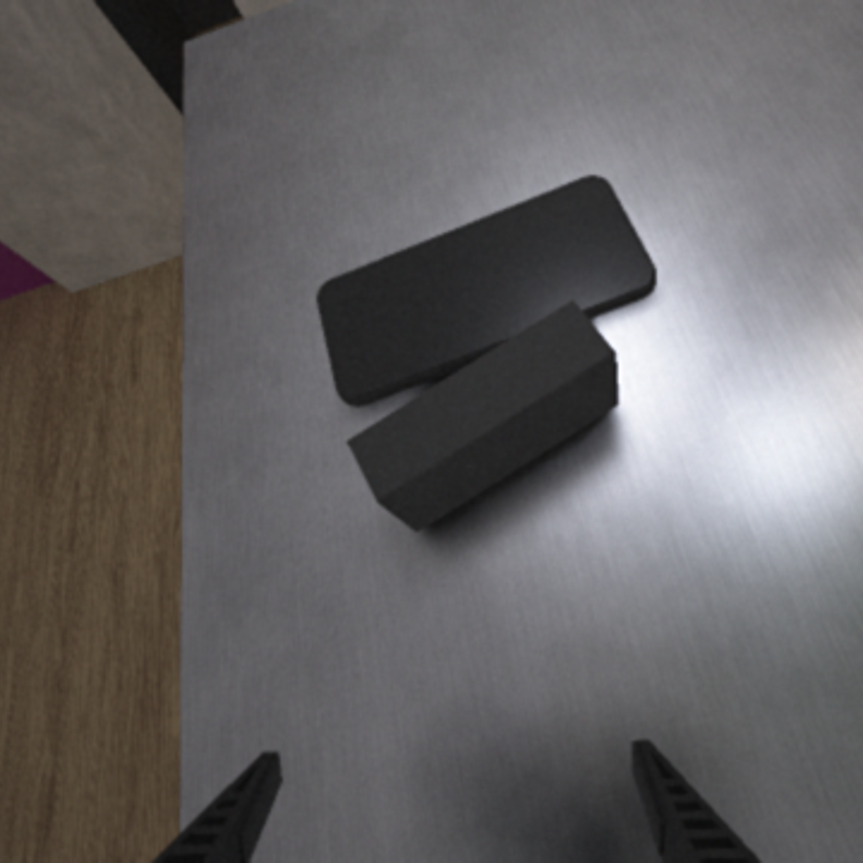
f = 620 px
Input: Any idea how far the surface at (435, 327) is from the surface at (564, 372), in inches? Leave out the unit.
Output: 3.5
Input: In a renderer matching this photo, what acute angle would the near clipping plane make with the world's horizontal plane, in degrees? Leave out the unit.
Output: 29
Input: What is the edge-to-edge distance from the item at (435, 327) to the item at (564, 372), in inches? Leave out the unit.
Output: 0.6
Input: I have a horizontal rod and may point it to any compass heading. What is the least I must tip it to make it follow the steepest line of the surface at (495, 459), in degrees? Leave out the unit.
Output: 90
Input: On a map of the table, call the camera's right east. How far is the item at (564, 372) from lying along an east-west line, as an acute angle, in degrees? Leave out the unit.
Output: 28
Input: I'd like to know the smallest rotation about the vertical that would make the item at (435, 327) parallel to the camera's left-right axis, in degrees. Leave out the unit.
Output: 15
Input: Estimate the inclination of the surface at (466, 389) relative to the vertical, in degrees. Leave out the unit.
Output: 90
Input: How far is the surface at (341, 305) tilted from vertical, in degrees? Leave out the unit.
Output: 90
